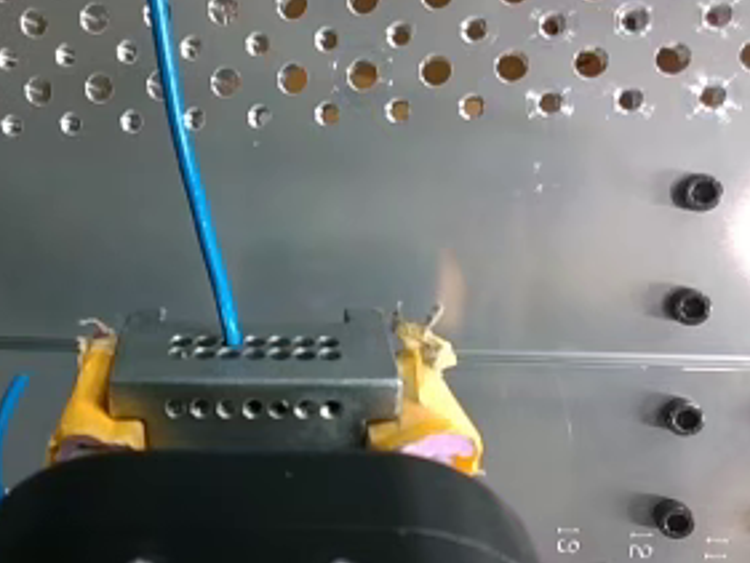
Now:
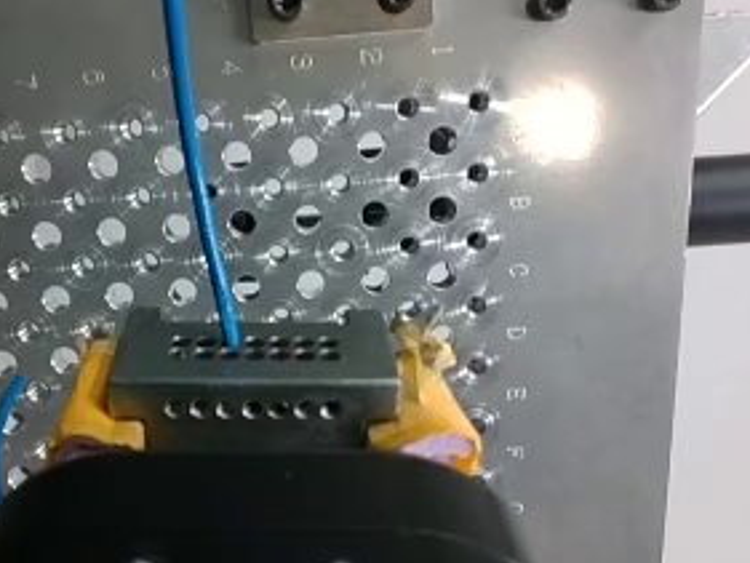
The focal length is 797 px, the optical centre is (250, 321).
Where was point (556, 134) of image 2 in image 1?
out of view
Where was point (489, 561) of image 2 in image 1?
on the gripper
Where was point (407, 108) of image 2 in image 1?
out of view
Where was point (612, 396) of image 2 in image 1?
out of view
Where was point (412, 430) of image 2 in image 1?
moved
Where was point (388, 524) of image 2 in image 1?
on the gripper
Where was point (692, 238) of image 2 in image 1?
out of view
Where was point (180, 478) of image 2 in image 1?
on the gripper
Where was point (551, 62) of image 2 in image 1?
out of view
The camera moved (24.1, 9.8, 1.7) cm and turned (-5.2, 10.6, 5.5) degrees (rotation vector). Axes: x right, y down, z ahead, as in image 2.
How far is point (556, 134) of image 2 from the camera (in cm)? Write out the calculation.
Match in image 1: out of view, so can't triangulate
Depth by eye ≈ 23.7 cm
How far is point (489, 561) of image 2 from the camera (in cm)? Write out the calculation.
Match in image 1: it moves with the camera, so can't triangulate
Depth by eye ≈ 7.8 cm
